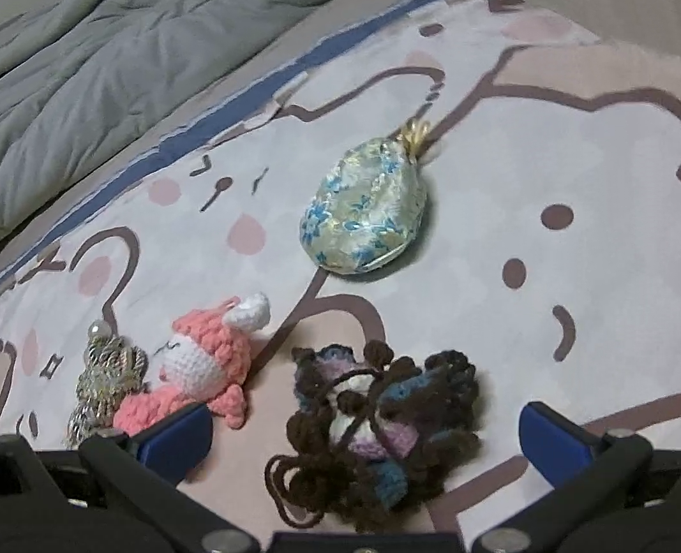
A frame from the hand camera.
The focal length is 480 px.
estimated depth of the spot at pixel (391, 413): 18.3cm.
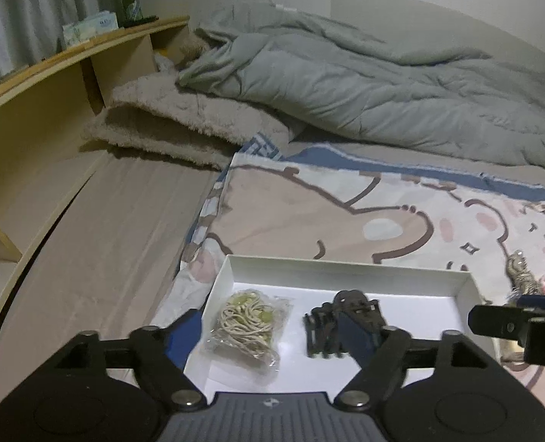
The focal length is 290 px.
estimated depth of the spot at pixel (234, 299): 29.6cm.
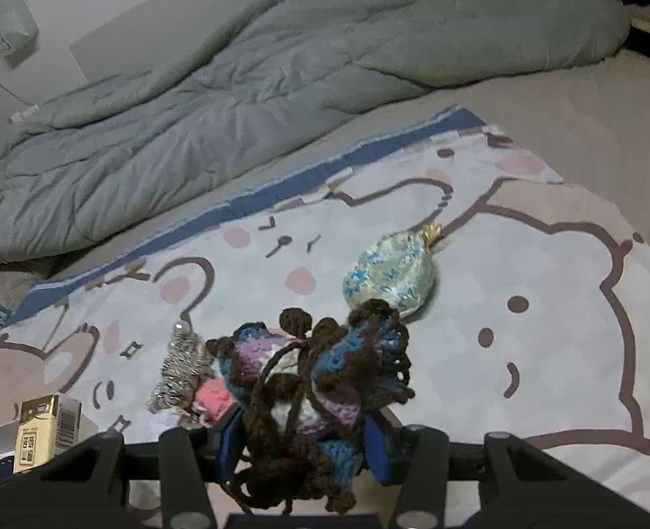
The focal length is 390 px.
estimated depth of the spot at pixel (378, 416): 11.2cm.
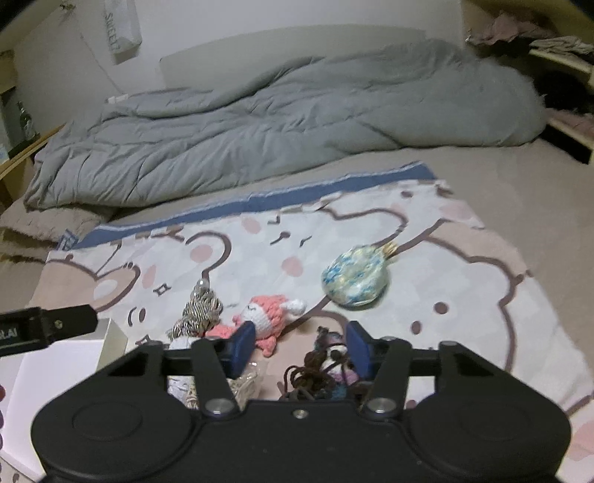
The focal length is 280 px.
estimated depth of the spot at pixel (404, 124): 65.0cm.
